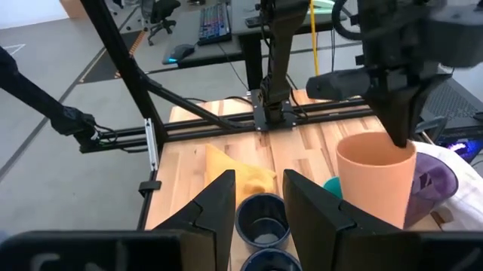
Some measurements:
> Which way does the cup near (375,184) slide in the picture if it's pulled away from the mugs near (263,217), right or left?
Right
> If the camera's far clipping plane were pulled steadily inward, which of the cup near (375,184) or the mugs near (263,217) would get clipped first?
The mugs
